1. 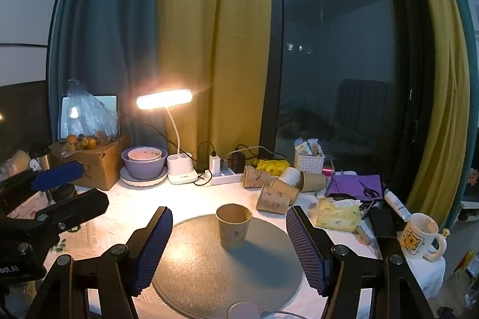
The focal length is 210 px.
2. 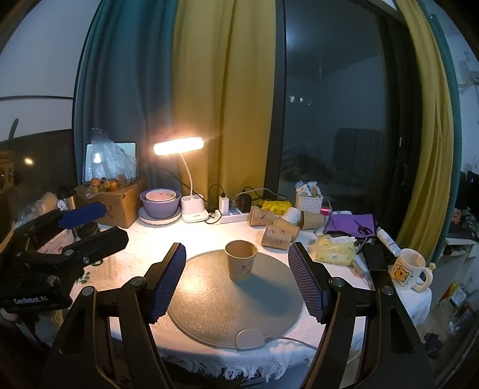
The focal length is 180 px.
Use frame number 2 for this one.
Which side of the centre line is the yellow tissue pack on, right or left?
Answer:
right
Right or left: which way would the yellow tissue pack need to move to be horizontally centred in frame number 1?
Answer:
left
